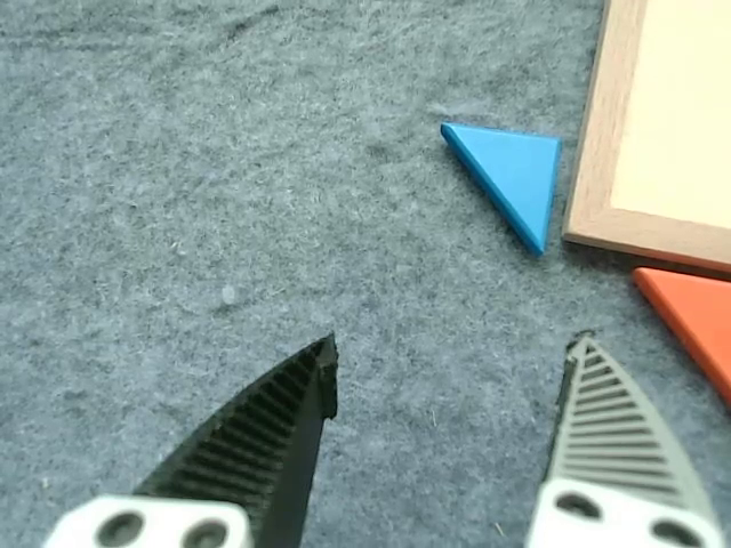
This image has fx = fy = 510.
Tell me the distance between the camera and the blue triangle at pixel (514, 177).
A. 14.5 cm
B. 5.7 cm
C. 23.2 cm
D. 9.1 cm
A
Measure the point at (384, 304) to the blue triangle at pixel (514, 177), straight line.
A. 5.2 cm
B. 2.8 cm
A
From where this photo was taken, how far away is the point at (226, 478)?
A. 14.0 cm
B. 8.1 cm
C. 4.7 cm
B
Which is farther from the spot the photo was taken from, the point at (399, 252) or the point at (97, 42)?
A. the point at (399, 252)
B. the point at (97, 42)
B
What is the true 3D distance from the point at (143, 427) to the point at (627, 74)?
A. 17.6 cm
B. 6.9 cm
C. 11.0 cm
A
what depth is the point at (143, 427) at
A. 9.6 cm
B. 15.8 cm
B
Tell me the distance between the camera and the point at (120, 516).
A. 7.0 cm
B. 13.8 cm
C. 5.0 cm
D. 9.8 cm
A
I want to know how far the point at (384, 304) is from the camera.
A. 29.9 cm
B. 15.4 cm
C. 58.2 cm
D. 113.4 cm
B
